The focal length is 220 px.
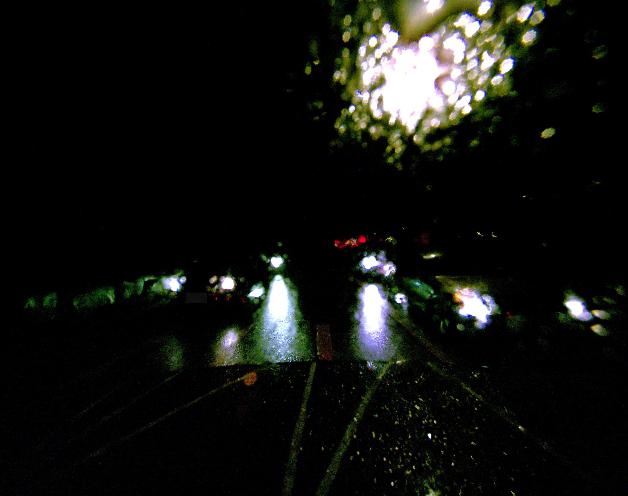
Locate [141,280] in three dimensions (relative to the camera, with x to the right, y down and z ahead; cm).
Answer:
(-577, 99, 733)

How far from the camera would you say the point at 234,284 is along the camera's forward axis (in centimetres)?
560

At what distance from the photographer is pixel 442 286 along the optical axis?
4.12m

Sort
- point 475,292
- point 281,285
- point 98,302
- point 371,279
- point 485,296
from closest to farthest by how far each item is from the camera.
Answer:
point 485,296
point 475,292
point 98,302
point 281,285
point 371,279

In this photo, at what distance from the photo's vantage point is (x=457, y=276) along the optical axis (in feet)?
16.8

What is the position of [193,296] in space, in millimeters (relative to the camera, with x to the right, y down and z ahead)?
(-2840, 1066, 5166)

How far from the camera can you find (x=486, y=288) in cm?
380

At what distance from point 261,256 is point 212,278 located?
123 inches

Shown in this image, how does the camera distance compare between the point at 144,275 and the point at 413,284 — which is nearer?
the point at 413,284

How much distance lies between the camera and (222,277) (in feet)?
18.2

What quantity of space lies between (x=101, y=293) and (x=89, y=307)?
1.52 ft

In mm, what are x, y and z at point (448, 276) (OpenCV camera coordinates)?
(3212, 622, 5306)

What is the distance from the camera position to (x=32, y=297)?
459 cm

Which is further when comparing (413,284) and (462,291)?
(413,284)

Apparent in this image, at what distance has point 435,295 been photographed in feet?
13.0

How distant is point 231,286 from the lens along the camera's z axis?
18.5 feet

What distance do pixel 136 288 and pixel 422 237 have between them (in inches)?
1278

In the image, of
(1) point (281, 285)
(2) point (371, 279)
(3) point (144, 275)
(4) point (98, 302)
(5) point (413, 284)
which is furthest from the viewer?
(2) point (371, 279)

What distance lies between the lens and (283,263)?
48.4 ft

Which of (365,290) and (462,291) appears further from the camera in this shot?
(365,290)

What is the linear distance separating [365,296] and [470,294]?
4.10 m

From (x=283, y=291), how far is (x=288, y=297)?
1.15m

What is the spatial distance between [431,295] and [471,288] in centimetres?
64
